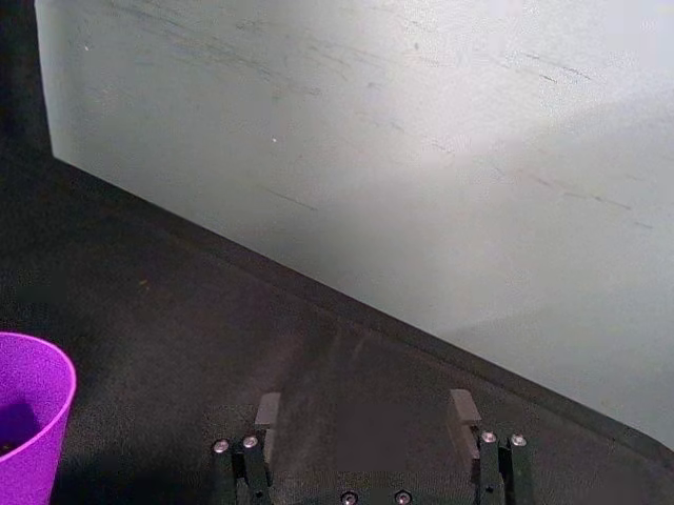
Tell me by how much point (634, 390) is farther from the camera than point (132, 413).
42.6 cm.

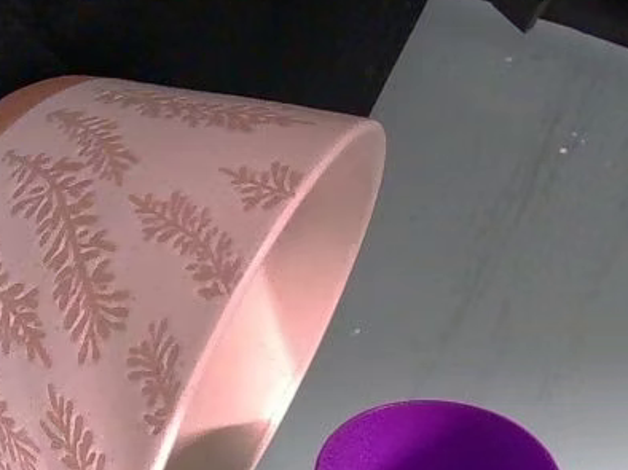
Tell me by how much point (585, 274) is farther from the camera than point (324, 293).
51.6 cm.

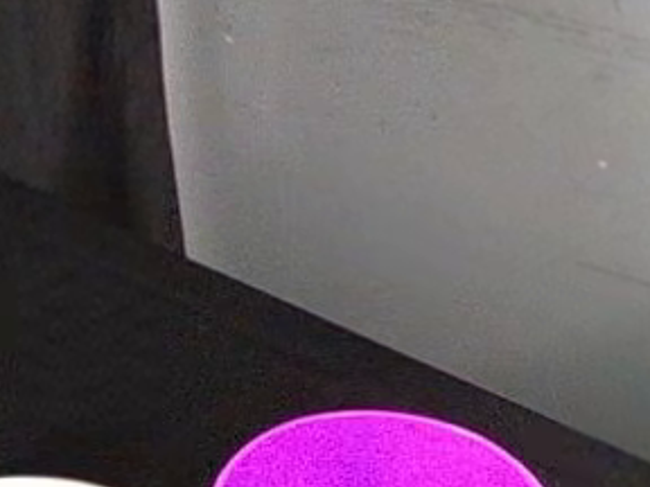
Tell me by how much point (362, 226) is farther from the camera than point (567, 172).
15.4 cm.

